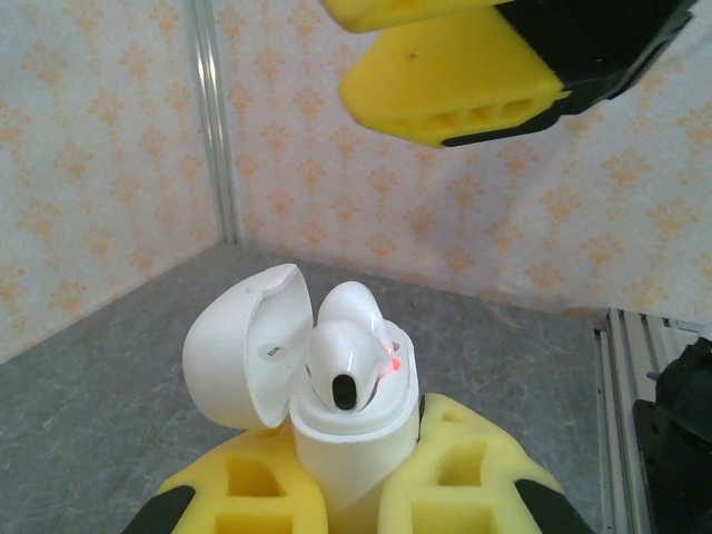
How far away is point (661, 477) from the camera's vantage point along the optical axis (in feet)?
1.321

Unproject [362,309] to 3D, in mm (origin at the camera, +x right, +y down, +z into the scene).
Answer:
(2, 7, 73)

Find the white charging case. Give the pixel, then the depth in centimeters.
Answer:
[355, 438], 6.1 centimeters

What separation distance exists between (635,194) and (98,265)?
80.6 centimetres

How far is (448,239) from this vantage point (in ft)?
2.463

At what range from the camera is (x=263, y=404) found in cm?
6.9

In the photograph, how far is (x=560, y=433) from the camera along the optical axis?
46.5cm

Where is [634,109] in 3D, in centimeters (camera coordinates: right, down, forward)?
(37.0, -20.7, 56.5)

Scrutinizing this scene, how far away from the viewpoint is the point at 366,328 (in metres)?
0.072

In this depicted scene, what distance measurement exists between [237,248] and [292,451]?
2.756 feet

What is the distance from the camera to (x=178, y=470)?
1.386ft

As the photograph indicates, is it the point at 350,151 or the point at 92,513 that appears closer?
the point at 92,513

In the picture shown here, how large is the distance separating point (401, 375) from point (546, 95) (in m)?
0.103

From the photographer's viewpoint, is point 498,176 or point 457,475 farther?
point 498,176

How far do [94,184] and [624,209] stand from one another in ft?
2.560

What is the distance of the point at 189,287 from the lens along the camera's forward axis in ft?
2.425

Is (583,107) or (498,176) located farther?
(498,176)

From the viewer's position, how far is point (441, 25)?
13.3 cm
